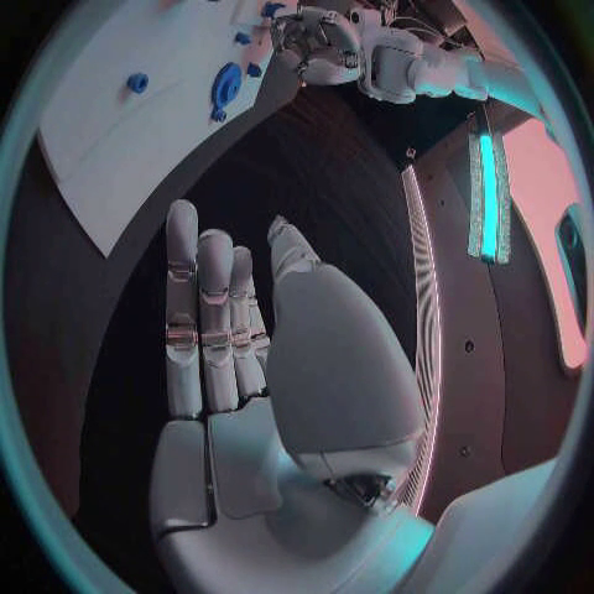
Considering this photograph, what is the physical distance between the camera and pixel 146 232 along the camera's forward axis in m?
0.195

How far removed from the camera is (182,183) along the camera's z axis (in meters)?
0.232

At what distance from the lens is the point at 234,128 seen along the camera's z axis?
0.951 ft

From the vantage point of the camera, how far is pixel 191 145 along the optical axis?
187 millimetres

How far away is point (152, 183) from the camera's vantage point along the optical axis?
0.153m

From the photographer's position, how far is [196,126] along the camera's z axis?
0.170 meters

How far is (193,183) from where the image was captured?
0.897 ft

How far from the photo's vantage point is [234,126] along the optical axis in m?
0.287

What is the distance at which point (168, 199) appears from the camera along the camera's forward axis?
21.7 centimetres
